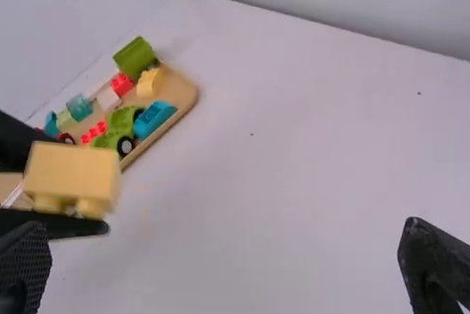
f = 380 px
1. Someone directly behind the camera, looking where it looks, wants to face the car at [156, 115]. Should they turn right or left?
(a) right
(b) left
b
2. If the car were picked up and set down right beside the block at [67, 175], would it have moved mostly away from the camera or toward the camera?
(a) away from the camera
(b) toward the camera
b
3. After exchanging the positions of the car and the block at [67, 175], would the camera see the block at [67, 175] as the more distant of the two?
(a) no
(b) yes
b
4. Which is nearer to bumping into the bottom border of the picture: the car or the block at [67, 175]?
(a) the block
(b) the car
a
